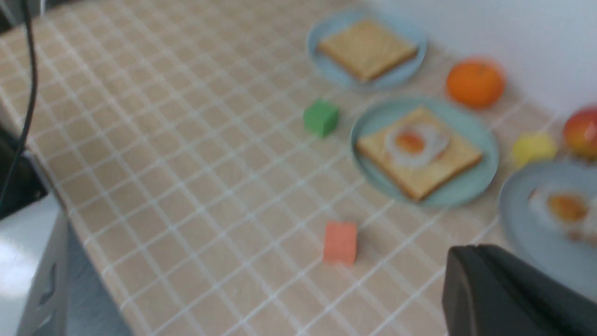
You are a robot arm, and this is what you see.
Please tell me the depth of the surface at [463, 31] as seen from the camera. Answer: 26.6 inches
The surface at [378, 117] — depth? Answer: 23.8 inches
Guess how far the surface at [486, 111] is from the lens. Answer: 24.5 inches
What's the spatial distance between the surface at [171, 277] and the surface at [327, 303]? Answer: 6.9 inches
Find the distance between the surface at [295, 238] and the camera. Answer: 19.7 inches
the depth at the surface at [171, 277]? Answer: 18.7 inches
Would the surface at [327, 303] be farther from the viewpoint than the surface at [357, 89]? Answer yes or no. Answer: no
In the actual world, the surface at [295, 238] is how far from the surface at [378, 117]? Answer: 8.8 inches
